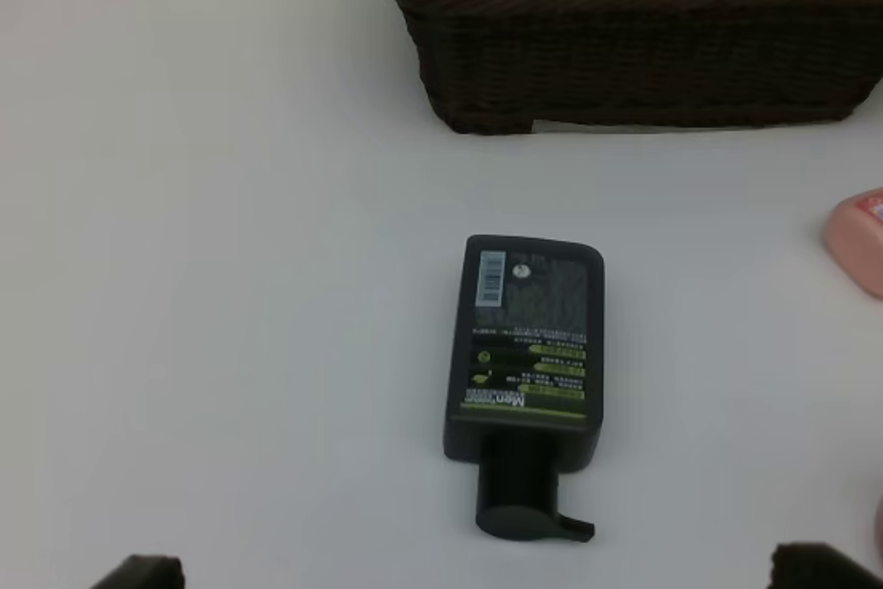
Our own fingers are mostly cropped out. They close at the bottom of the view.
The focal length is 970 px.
(1) left/right distance from the fingertips to the dark basket near (652, 50)
Give it in mm. A rough figure will do. Tell me briefly.
Solution: Probably 97 mm to the right.
(2) My hand camera: how far up or down to the dark basket near (652, 50) from my aim? Give it in mm. A rough figure will do. Tell me briefly.
Solution: A correction of 22 mm up.
(3) Which side of the fingers is the pump bottle near (526, 363) on, and how far over? Give it in mm. A rough figure will do. Tell me briefly.
Solution: Something like 30 mm to the right.
(4) In the approach direction, what's the distance between the fingertips and the pump bottle near (526, 363)? Give it in mm. A rough figure will do. Tell me briefly.
Solution: 264 mm from the fingertips.
(5) how far do the fingers have to go forward to get to the dark basket near (652, 50)
Give it in mm. A rough figure will do. Tell me briefly.
Solution: About 387 mm along the axis.
